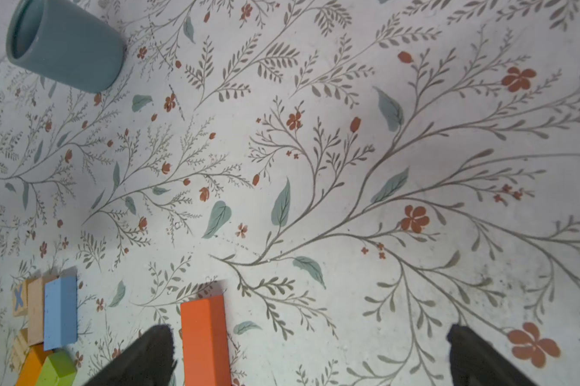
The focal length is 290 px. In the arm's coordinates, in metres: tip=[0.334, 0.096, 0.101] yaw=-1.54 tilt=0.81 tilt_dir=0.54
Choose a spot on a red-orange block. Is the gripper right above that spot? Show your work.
Red-orange block: at (204, 337)
Where the gripper would land: (377, 299)
Error right in the image: about -0.119 m
Error up in the image: about -0.028 m
Image right, in the arm's axes = (cos(yaw), sin(yaw)) = (cos(-1.54), sin(-1.54)) = (0.031, -1.000)
Image up, in the arm's axes = (-sin(yaw), cos(yaw)) = (1.000, 0.031)
Move = error right * image right + error up * image up = -0.119 * (0.031, -1.000) + (-0.028) * (1.000, 0.031) = (-0.032, 0.118) m
Goal = tip + move = (0.334, 0.096) + (-0.032, 0.118) = (0.302, 0.214) m
Length of the move = sqrt((-0.032)^2 + 0.118^2) = 0.122 m
Lined up (within 0.02 m)? 0.122 >= 0.02, so no
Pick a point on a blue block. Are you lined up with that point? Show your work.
Blue block: at (60, 290)
Where the gripper would land: (377, 299)
Error right in the image: about -0.311 m
Error up in the image: about -0.009 m, ignoring height (the point only appears above the landing spot because of the viewpoint)
Image right, in the arm's axes = (cos(yaw), sin(yaw)) = (cos(-1.54), sin(-1.54)) = (0.031, -1.000)
Image up, in the arm's axes = (-sin(yaw), cos(yaw)) = (1.000, 0.031)
Move = error right * image right + error up * image up = -0.311 * (0.031, -1.000) + (-0.009) * (1.000, 0.031) = (-0.019, 0.311) m
Goal = tip + move = (0.334, 0.096) + (-0.019, 0.311) = (0.315, 0.407) m
Length of the move = sqrt((-0.019)^2 + 0.311^2) = 0.312 m
Lined up (within 0.02 m)? 0.312 >= 0.02, so no
